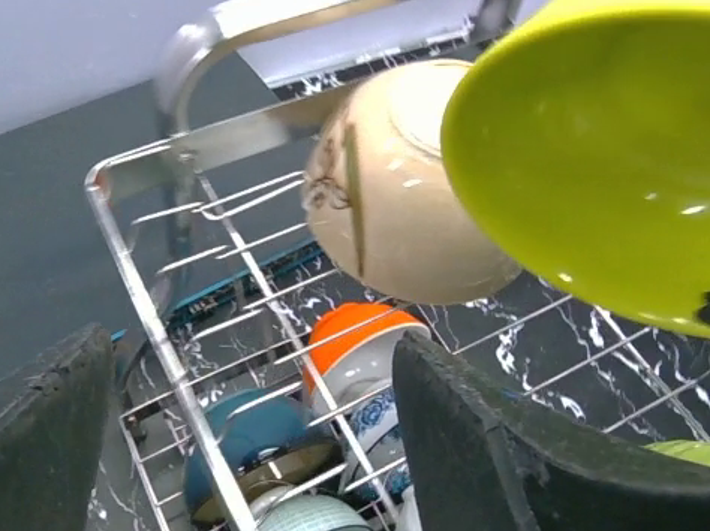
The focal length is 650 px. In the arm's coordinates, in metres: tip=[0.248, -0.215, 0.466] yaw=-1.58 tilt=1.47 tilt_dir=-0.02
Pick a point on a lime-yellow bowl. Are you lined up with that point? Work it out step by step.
Lime-yellow bowl: pixel (686, 123)
Where the gripper would land if lowered vertically: (231, 457)
Gap right in the picture ≈ 0.118 m
Gap up in the picture ≈ 0.062 m
Picture right, in the arm's axes = (cos(yaw), sin(yaw)) = (cos(-1.58), sin(-1.58)) = (-0.009, -1.000)
Picture up, in the arm's axes = (-sin(yaw), cos(yaw)) = (1.000, -0.009)
Move = gap right × picture right + gap up × picture up = 0.118 × (-0.009, -1.000) + 0.062 × (1.000, -0.009) = (0.061, -0.119) m
Goal = tip + move = (0.248, -0.215) + (0.061, -0.119) = (0.309, -0.334) m
Length of the move = √(0.061² + (-0.119)²) = 0.134 m
Lined up (within 0.02 m)? 0.134 ≥ 0.02, so no
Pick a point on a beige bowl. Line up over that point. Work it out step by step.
Beige bowl: pixel (387, 205)
Where the gripper would land if lowered vertically: (231, 457)
Gap right in the picture ≈ 0.060 m
Gap up in the picture ≈ 0.099 m
Picture right, in the arm's axes = (cos(yaw), sin(yaw)) = (cos(-1.58), sin(-1.58)) = (-0.009, -1.000)
Picture up, in the arm's axes = (-sin(yaw), cos(yaw)) = (1.000, -0.009)
Move = gap right × picture right + gap up × picture up = 0.060 × (-0.009, -1.000) + 0.099 × (1.000, -0.009) = (0.098, -0.061) m
Goal = tip + move = (0.248, -0.215) + (0.098, -0.061) = (0.346, -0.276) m
Length of the move = √(0.098² + (-0.061)²) = 0.115 m
Lined up before the move (within 0.02 m)? 0.115 ≥ 0.02, so no
